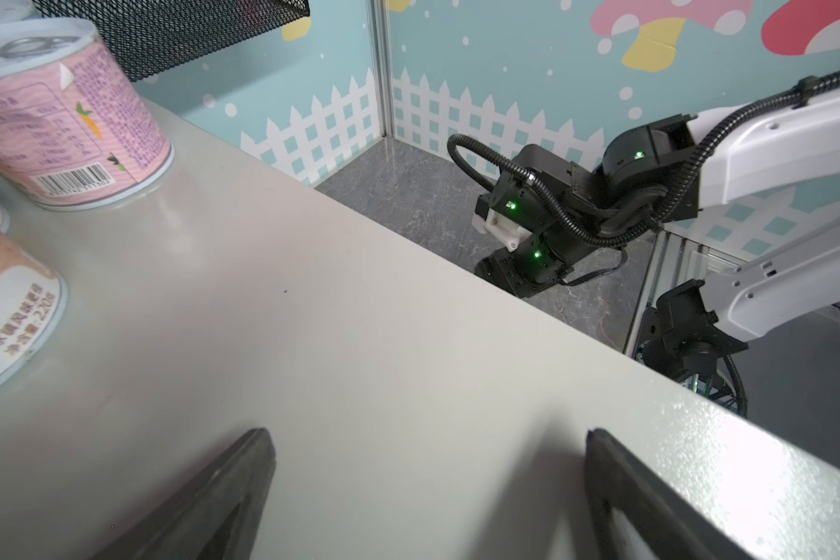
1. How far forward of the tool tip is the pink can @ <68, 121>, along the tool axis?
Around 10.2 cm to go.
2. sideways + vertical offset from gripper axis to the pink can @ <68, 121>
The gripper should go 16.7 cm to the left and 8.0 cm up.
